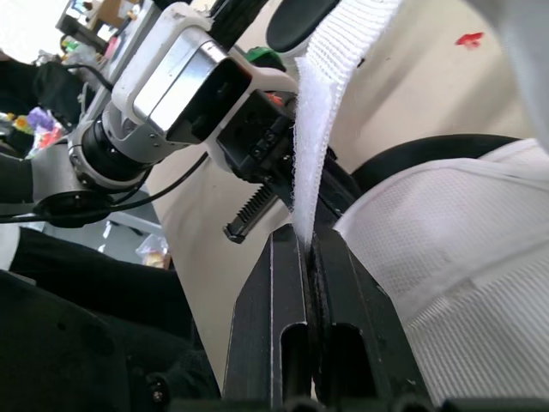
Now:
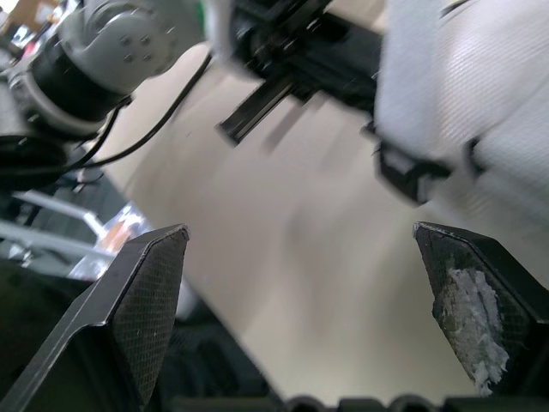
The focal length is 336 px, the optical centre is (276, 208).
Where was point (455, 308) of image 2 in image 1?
on the gripper
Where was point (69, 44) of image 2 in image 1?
[110, 132]
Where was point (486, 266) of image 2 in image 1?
on the gripper
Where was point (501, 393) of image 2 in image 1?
on the gripper
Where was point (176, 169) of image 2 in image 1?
[201, 216]
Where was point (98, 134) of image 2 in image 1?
[137, 185]
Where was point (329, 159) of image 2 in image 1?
hidden
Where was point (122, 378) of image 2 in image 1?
on the gripper
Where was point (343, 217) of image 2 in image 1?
hidden
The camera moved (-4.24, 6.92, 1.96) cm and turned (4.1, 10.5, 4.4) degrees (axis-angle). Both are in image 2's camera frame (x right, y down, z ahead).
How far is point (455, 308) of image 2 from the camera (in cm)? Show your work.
Match in image 1: it moves with the camera, so can't triangulate
Depth by eye ≈ 8.1 cm
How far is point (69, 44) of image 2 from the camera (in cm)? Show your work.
Match in image 1: (110, 132)
Lens distortion: small
Without the rotation = (110, 132) rotated by (-4.1, -10.5, -4.4) degrees = (22, 166)
Parallax in y = 166 - 44 = 122 px
Pixels from centre = 166 - 208 = -42 px
Depth = (focal length * move down - pixels from centre * move ahead) / parallax = (336 * 6.92 - (-42) * 1.96) / 122 = (2325.12 - (-82.32)) / 122 = 2407.44 / 122 = 19.7 cm
